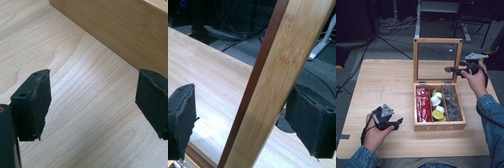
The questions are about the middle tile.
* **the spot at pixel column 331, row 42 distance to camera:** 182.1 centimeters
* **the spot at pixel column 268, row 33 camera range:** 8.2 centimeters
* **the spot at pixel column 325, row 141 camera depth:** 7.7 centimeters
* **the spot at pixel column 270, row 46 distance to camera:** 8.8 centimeters
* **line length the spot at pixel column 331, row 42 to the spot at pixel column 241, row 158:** 196.1 centimeters
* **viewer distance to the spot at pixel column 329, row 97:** 125.5 centimeters
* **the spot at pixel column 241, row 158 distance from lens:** 11.2 centimeters
